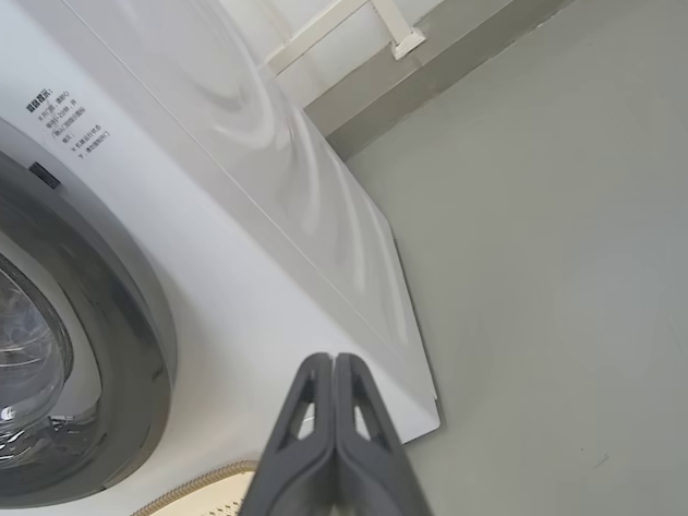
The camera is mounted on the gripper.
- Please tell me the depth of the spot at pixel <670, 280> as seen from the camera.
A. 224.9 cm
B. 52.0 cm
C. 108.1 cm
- B
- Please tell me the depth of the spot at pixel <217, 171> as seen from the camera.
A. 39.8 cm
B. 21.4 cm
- A
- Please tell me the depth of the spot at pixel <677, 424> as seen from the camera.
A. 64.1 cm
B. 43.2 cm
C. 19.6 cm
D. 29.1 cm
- B
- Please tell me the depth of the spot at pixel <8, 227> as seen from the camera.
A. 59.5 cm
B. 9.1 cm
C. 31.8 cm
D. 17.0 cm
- C
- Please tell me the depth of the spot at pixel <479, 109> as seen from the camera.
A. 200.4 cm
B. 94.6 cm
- B
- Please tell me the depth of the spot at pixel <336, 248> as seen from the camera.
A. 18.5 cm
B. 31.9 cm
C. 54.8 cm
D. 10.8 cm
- C
